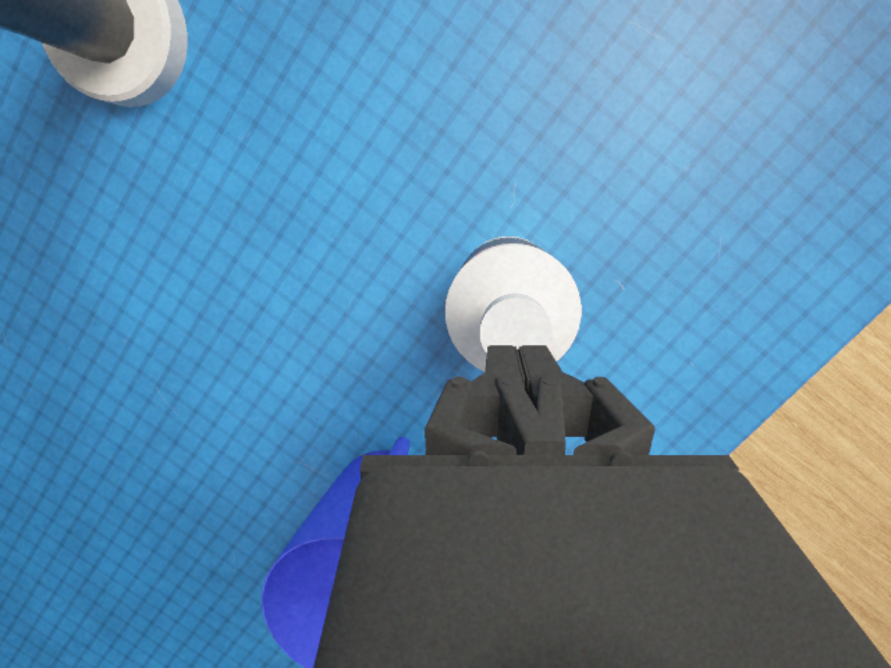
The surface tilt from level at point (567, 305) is 53°.
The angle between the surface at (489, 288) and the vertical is 37°.
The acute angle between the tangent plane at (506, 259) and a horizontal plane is 53°.
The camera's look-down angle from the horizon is 75°.
